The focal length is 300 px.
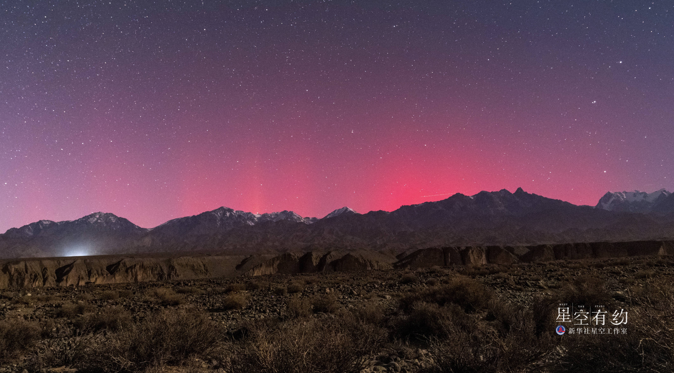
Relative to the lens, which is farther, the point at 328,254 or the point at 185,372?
the point at 328,254

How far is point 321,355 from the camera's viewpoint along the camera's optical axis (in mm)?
4551

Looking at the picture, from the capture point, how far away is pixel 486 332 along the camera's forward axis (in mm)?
6383

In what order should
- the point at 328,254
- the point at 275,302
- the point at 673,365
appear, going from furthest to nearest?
the point at 328,254
the point at 275,302
the point at 673,365

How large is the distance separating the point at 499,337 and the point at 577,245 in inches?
2932

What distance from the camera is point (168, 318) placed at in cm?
637

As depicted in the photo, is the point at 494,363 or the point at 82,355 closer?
the point at 494,363

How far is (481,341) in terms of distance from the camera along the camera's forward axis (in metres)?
5.73

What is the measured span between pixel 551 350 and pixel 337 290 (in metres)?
13.1

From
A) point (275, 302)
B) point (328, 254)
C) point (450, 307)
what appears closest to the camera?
point (450, 307)

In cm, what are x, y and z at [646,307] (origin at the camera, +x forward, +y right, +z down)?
(543, 561, 220)

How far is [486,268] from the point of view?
26531mm

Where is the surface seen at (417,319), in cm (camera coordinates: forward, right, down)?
(817, 218, 362)

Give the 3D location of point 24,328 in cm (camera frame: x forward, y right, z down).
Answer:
(759, -792, 361)

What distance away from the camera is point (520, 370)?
4688mm

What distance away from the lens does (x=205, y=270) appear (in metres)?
66.9

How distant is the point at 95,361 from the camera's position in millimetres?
5645

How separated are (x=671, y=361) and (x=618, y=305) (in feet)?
27.2

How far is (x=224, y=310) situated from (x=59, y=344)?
536 cm

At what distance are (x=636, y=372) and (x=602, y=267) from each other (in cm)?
2622

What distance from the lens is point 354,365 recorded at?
5000mm

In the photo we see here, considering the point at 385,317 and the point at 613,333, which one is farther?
the point at 385,317

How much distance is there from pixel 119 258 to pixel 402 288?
73.9 m
